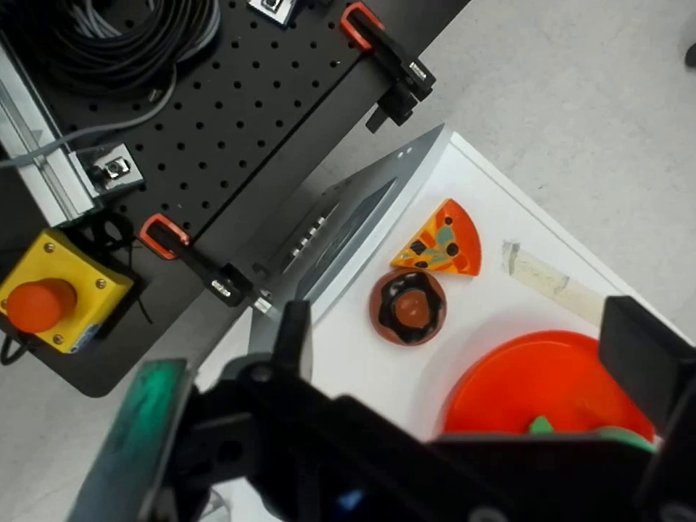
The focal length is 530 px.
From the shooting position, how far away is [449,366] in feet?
1.41

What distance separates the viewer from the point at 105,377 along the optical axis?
0.50 meters

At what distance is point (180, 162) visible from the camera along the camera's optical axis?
0.48 meters

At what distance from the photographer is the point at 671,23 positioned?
1.32 meters

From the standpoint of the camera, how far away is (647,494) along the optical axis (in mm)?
73

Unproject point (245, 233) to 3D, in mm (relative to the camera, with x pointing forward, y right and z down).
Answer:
(503, -96, -26)

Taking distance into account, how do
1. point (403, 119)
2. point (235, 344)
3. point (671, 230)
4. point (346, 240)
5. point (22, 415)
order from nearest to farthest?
1. point (346, 240)
2. point (403, 119)
3. point (235, 344)
4. point (22, 415)
5. point (671, 230)

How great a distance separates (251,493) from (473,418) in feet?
1.59

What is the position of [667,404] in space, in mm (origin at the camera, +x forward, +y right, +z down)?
(127, 77, 35)

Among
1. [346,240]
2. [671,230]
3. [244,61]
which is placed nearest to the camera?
[346,240]

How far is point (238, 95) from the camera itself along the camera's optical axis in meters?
0.49

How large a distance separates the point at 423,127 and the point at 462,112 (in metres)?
0.10

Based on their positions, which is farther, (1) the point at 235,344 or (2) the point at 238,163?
(1) the point at 235,344

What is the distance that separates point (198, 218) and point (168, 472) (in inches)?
16.46

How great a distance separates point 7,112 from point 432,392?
1.310ft

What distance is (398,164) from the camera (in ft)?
1.59

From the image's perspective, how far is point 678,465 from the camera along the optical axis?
0.08 m

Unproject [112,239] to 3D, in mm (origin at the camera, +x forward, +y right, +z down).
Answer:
(486, -212, -19)

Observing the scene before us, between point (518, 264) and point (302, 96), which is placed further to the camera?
point (302, 96)

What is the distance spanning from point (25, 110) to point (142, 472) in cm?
42.7

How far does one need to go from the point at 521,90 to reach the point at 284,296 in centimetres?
100.2

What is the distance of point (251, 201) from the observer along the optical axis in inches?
19.74
